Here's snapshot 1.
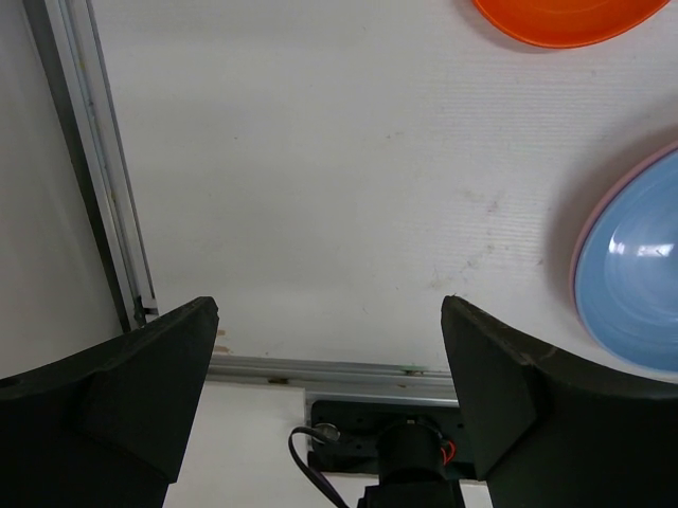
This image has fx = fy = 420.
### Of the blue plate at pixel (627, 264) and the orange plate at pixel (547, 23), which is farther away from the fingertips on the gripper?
blue plate

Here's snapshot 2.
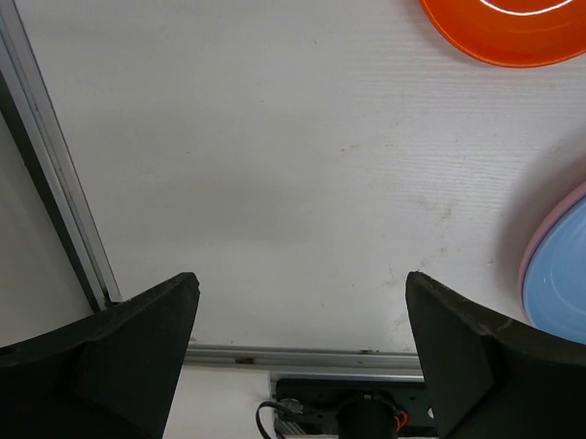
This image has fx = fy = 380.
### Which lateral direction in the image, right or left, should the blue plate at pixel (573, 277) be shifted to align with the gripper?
left

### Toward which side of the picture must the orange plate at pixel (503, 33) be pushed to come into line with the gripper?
left

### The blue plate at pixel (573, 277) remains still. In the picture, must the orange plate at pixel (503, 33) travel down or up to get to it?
down

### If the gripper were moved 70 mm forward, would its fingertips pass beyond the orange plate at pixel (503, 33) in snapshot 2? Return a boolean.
False

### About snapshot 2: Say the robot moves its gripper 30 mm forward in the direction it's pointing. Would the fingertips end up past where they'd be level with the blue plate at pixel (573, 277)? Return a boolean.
False

